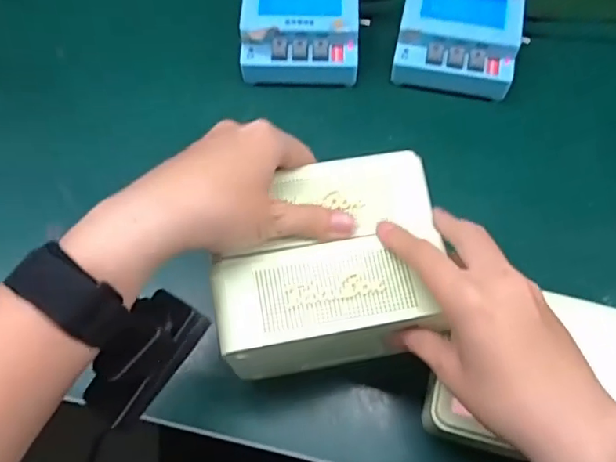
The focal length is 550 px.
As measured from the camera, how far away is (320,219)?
0.313 metres

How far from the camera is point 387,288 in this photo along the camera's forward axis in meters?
0.306

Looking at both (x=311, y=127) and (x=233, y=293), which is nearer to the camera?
(x=233, y=293)

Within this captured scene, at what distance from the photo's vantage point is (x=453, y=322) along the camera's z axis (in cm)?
27.0

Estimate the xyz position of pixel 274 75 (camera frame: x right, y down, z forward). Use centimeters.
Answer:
(-2.9, -13.6, 48.8)

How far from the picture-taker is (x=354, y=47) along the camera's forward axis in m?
0.478

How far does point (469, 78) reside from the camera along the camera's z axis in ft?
1.548

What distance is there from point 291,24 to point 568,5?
0.328 m

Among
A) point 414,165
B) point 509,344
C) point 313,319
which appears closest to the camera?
point 509,344

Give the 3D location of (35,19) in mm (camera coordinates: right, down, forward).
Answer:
(-289, -224, 598)

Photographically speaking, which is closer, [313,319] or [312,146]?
[313,319]

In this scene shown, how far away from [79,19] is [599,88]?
1.780 feet

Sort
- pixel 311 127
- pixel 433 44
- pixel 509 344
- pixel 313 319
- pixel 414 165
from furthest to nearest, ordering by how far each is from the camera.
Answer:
pixel 311 127, pixel 433 44, pixel 414 165, pixel 313 319, pixel 509 344

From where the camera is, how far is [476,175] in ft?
1.643

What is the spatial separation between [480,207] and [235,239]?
28.0 cm

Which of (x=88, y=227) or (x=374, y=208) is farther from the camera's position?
(x=374, y=208)

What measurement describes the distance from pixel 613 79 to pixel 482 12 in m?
0.130

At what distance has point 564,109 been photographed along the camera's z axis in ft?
1.596

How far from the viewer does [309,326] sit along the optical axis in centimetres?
30.4

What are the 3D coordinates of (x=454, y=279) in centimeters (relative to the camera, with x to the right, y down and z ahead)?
(7.3, 2.5, 27.1)

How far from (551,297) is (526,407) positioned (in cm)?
13.2

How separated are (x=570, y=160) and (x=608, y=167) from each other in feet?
0.099

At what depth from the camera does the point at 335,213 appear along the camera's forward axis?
316 millimetres
